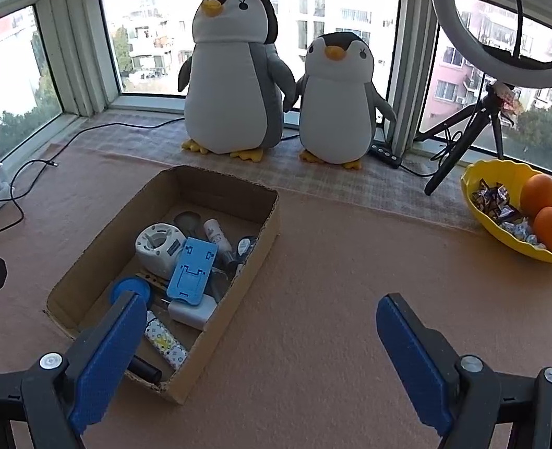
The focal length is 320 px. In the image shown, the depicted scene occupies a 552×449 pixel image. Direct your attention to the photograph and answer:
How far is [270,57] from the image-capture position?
455 mm

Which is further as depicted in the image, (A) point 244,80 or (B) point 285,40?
(B) point 285,40

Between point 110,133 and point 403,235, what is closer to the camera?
point 403,235

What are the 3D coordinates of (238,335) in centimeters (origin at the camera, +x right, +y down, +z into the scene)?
(-3.9, 11.7, 32.3)

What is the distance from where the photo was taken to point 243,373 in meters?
0.295

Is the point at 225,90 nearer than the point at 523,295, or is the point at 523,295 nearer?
the point at 523,295

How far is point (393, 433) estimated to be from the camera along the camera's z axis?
9.69 inches

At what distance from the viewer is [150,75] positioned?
0.660 meters

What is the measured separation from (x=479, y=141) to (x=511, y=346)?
0.399 m

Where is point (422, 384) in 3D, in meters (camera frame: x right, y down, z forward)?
(0.041, 0.045, 0.075)

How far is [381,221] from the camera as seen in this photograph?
0.437 m

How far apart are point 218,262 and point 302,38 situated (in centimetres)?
41.0

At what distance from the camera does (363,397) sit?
275 millimetres

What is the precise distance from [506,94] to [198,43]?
1.554 feet

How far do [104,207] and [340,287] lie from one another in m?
0.369

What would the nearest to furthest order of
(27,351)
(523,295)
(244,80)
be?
(27,351) < (523,295) < (244,80)

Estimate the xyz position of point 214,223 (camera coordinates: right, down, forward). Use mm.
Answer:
(-77, -1, 395)

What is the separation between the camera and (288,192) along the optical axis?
18.86 inches

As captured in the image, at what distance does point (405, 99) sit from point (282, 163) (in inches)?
9.26

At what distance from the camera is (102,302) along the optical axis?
33.7cm

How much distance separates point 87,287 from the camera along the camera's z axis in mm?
324

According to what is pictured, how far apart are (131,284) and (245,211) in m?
0.175

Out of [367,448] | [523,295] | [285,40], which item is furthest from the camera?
[285,40]
